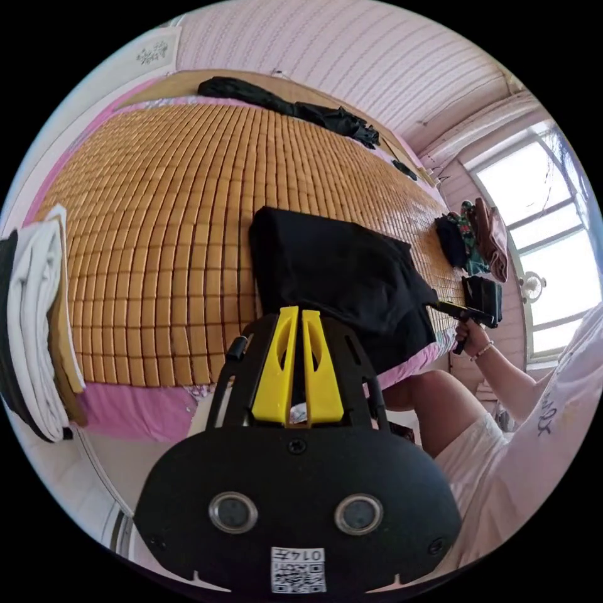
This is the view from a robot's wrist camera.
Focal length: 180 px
<question>Need depth of the black short-sleeve shirt at (x=339, y=263) from the camera. Tell me briefly.</question>
<answer>About 351mm.</answer>
<question>Using depth, how far is the spot at pixel (x=233, y=308) from the black short-sleeve shirt at (x=339, y=263)? Tell me briefly.</question>
<answer>About 222mm.</answer>
<question>For this image, determine the depth of the bamboo mat at (x=162, y=208). Answer in a sentence.</question>
<answer>It's about 239mm away.</answer>
